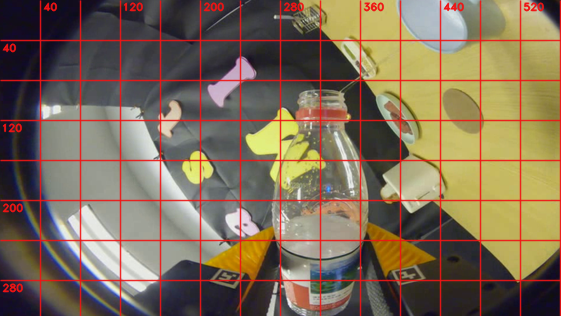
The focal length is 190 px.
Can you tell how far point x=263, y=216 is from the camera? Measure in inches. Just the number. 42.7
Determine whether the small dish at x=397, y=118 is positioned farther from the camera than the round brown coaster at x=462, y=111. Yes
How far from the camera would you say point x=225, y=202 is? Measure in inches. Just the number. 45.5
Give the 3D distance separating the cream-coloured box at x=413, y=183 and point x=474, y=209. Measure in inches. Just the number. 9.3
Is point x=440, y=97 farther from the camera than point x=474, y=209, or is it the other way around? point x=474, y=209
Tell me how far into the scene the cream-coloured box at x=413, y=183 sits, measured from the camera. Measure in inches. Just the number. 18.3
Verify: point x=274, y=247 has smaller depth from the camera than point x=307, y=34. Yes
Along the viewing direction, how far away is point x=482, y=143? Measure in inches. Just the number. 6.9
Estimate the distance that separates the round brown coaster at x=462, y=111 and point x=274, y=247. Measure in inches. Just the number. 13.2
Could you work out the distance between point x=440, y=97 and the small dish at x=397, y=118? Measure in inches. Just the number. 9.8
